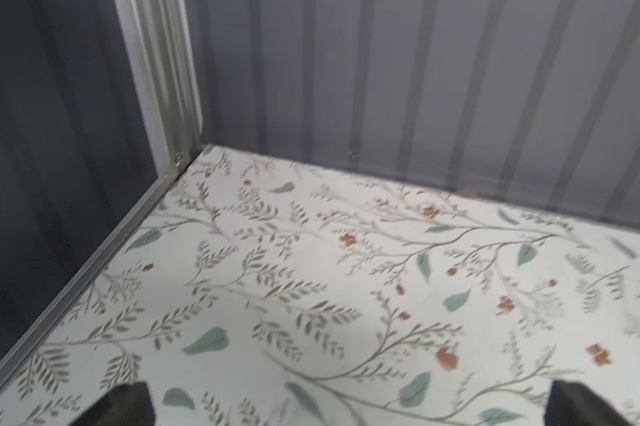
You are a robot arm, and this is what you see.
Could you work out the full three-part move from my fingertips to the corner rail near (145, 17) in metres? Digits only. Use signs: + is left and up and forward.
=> (+0.193, +0.022, +0.369)
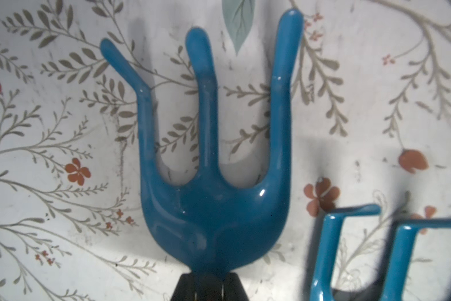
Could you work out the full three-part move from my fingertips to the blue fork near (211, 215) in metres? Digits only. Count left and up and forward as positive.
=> (-0.003, +0.027, +0.015)
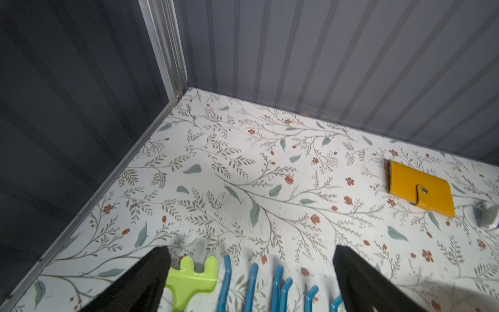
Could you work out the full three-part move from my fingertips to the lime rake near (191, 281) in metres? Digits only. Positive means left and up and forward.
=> (+0.070, -0.135, +0.063)
